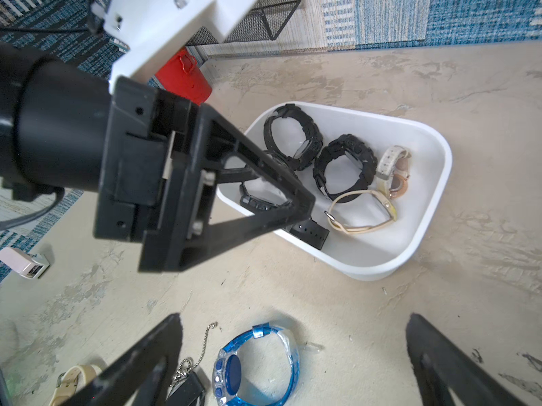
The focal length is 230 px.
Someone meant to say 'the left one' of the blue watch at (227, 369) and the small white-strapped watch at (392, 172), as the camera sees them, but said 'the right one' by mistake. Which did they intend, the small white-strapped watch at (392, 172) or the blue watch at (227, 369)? The blue watch.
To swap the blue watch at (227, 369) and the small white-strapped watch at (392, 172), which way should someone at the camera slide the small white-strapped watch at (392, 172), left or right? Left.
